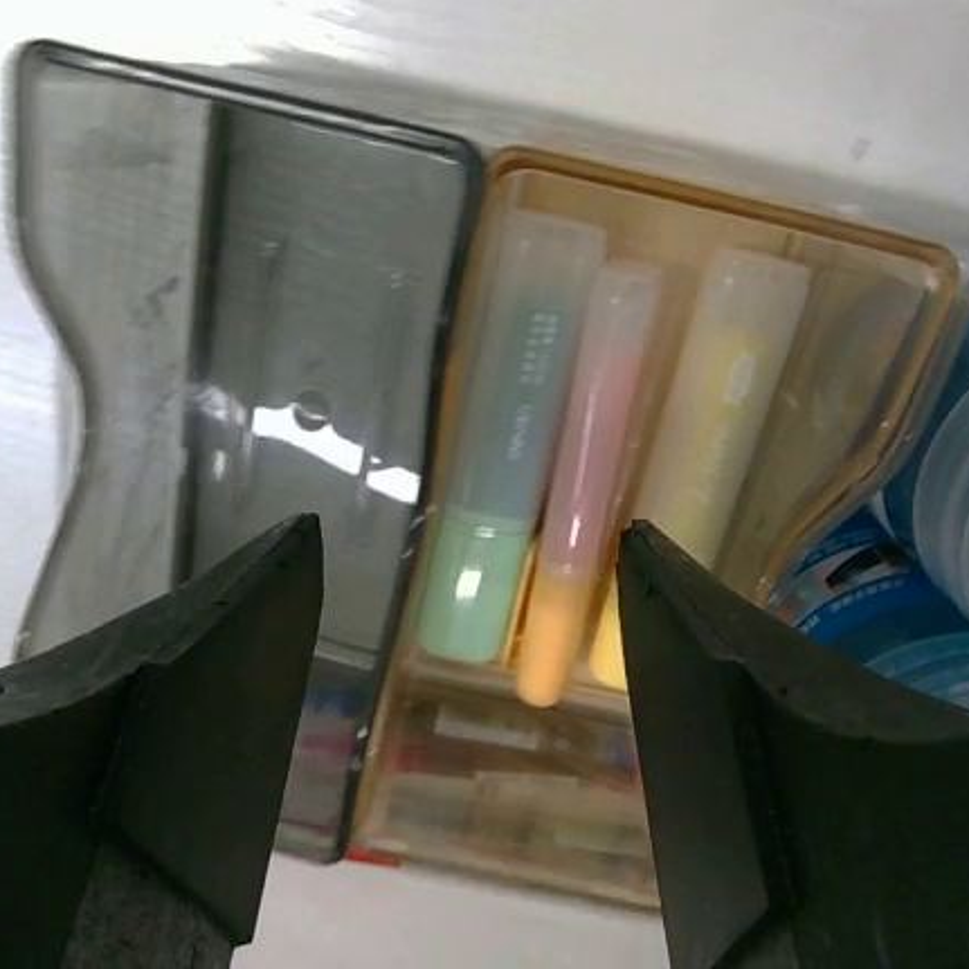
**Does the highlighter near <549, 261> lie left or right of the jaws? Reply in plain English.**
Compared with the jaws, the highlighter near <549, 261> is off to the right.

**How much reach is still needed along the approach axis to get level with the highlighter near <549, 261>? Reply in plain English.**
In the pointing direction, the distance still to close between the jaws and the highlighter near <549, 261> is 77 mm.

